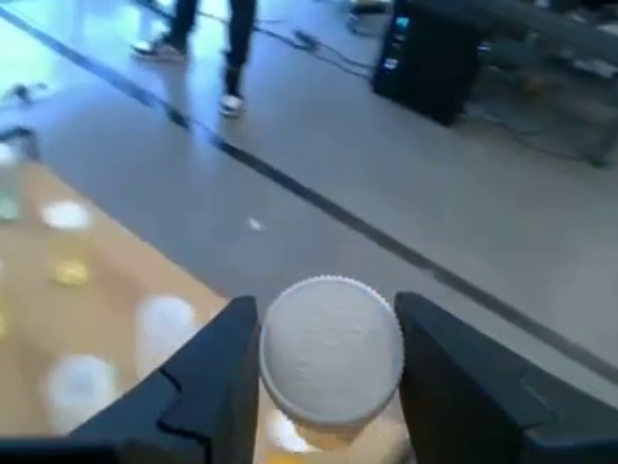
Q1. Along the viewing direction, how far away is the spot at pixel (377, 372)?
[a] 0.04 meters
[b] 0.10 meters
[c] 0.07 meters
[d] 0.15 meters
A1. b

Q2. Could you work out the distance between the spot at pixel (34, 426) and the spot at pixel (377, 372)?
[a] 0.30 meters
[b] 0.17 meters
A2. a

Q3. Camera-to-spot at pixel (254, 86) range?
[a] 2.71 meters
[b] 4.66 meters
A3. a

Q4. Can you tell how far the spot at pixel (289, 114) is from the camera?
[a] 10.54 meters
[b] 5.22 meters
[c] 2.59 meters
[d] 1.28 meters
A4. c

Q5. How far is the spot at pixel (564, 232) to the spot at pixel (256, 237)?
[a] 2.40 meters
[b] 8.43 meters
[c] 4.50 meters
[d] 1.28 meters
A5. d

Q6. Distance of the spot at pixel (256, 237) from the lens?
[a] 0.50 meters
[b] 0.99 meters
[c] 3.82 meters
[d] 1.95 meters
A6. d

